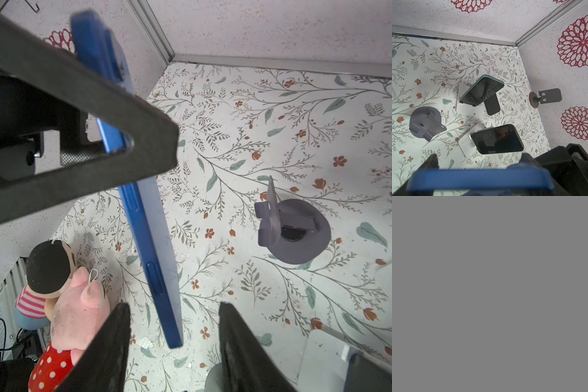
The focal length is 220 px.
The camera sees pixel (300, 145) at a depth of 364mm.
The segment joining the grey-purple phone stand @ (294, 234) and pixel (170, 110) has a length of 395mm.
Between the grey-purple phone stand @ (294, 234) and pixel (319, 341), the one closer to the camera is pixel (319, 341).
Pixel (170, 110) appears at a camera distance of 545mm.
